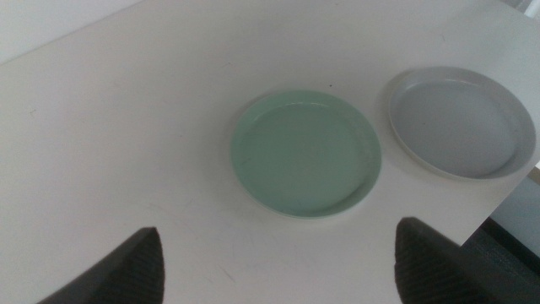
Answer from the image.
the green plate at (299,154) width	17.9 cm
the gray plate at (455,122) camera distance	50.2 cm
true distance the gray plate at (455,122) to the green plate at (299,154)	21.4 cm
